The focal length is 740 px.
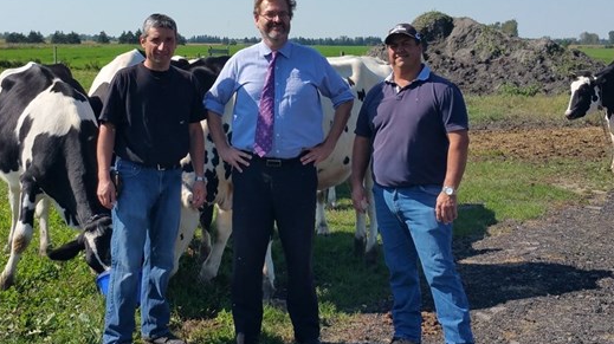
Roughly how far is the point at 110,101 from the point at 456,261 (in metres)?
4.63

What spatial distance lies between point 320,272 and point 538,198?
204 inches

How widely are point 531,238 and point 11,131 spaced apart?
6.02 m

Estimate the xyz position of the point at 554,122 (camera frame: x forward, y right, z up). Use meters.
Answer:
(19.78, 6.69, 1.34)

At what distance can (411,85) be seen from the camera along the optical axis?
482cm

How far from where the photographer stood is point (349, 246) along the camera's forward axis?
8638 millimetres

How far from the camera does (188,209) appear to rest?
6.19 metres

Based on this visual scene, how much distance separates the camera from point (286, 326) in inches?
232

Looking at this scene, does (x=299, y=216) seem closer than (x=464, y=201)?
Yes

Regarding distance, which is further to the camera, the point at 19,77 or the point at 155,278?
the point at 19,77

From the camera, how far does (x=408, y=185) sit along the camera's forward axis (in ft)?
15.8

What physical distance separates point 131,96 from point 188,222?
1.68 metres

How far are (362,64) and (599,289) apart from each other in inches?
134

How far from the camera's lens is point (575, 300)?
6.61 metres

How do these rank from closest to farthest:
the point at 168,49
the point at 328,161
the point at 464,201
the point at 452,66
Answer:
the point at 168,49
the point at 328,161
the point at 464,201
the point at 452,66

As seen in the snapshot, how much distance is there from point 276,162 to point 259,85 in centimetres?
52

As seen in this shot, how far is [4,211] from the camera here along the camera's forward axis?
947 cm

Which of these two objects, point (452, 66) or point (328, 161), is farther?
point (452, 66)

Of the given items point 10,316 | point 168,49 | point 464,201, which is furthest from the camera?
point 464,201

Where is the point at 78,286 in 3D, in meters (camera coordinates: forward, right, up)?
(6.69, -2.04, -1.03)

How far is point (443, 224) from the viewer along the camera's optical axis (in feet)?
15.7

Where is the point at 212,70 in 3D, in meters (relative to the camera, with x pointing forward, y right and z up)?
(7.45, -0.95, 1.02)

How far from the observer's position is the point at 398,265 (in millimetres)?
5140
